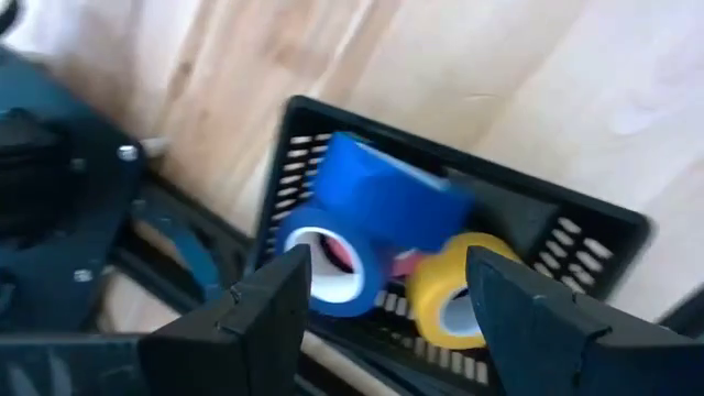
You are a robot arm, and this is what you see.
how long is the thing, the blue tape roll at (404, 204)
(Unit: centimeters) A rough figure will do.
6 centimetres
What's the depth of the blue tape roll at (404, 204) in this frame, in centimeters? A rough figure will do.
14 centimetres
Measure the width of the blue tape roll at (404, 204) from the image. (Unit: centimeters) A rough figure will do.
3 centimetres
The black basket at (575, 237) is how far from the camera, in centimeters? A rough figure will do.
17 centimetres
